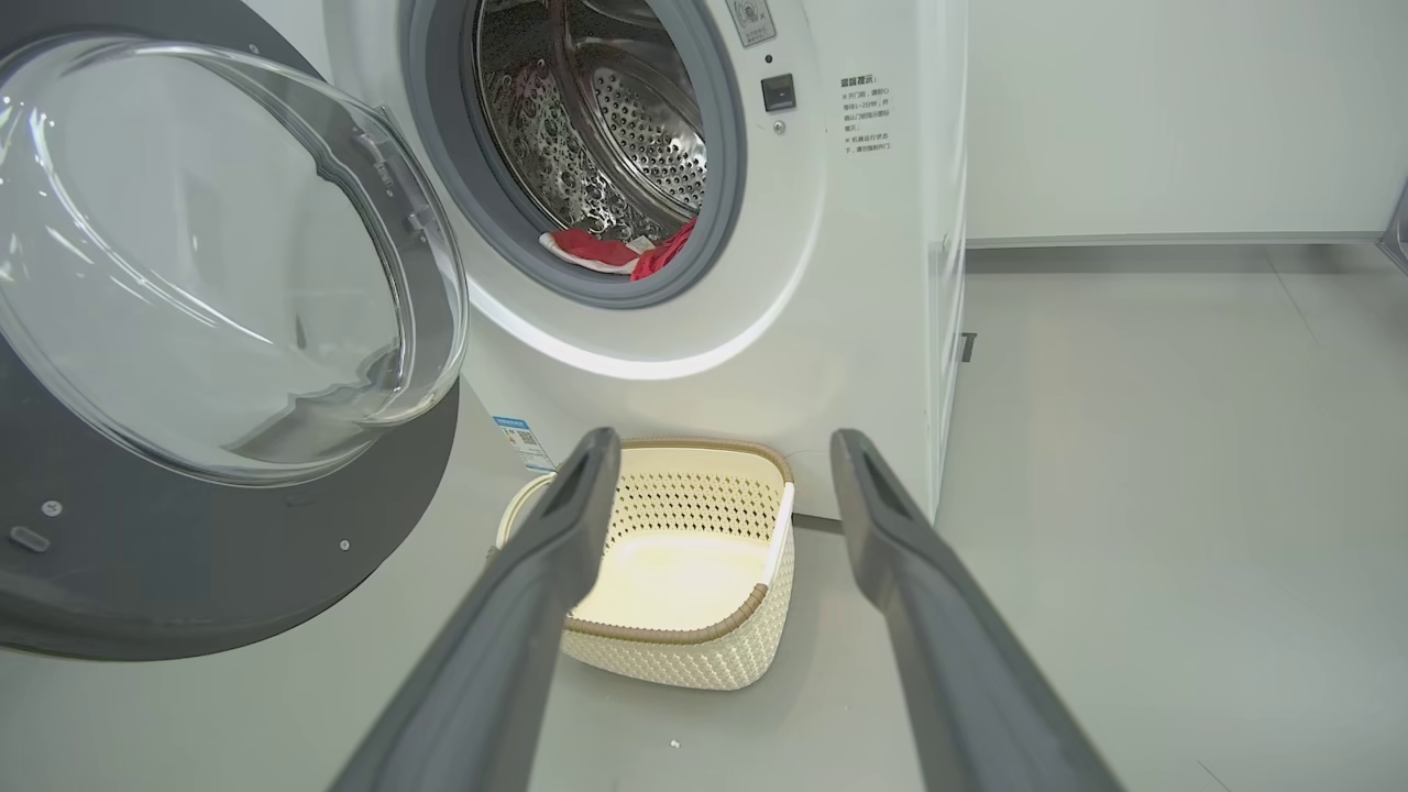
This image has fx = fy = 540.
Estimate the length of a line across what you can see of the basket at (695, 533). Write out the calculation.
Physical size ≈ 23.6 cm
Edge pixels: (660, 682), (717, 441)
Size in pixels = √((717 − 660)² + (682 − 441)²) = 248 px
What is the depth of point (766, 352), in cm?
47.0
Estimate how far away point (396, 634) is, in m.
0.642
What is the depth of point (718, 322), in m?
0.488
